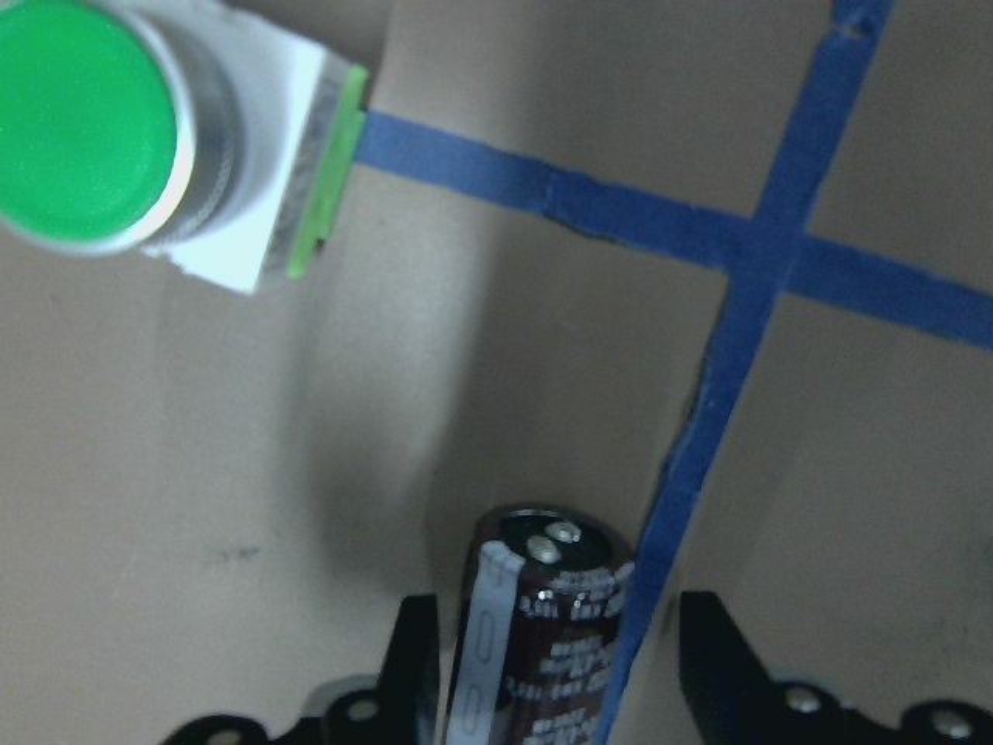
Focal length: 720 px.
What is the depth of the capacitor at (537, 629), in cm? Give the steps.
Real size ≈ 2.8 cm
Endpoints: (462, 620), (614, 640)
Apparent size = √((614 − 462)² + (640 − 620)²) = 153 px
Depth = focal length × real size / apparent size = 720 × 2.8 / 153 = 13.2 cm
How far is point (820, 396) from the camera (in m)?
0.141
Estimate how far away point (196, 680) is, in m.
0.166
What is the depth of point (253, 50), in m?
0.094
